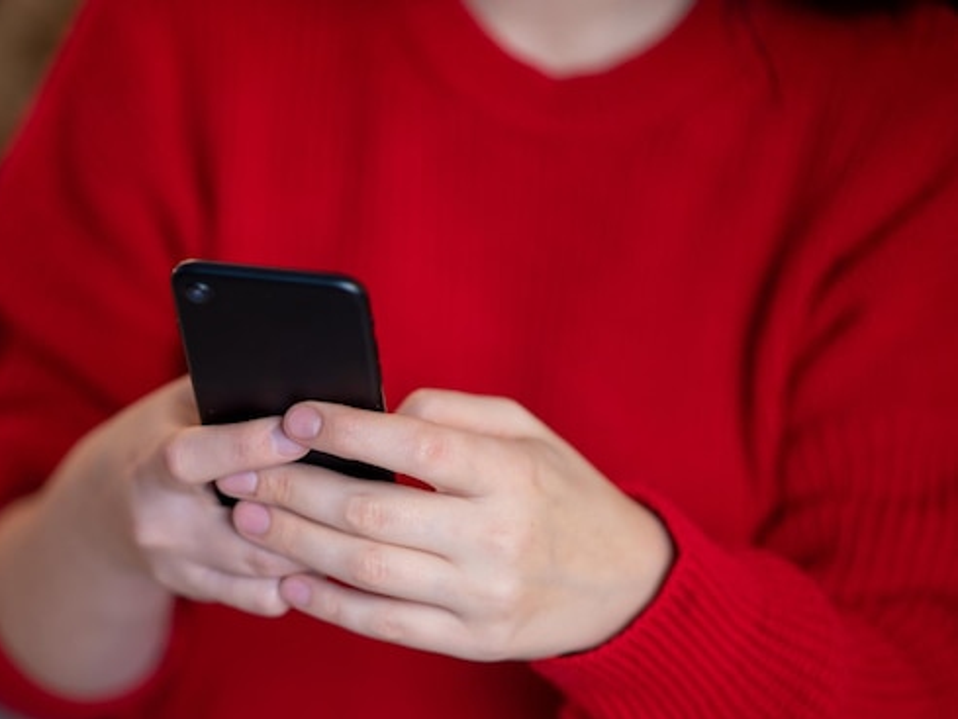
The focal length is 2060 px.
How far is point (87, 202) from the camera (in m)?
0.927
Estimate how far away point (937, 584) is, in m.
0.828
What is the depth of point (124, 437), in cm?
81.4
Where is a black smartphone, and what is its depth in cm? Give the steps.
Location: (277, 343)
Endpoints: (173, 288), (383, 398)
Size in the image = sqrt((383 - 173)**2 + (398 - 288)**2) = 237 px
Actual size ~ 8.3 cm
Distance from the camera = focal length * actual size / size in the image = 2060 * 8.3 / 237 = 72.1 cm
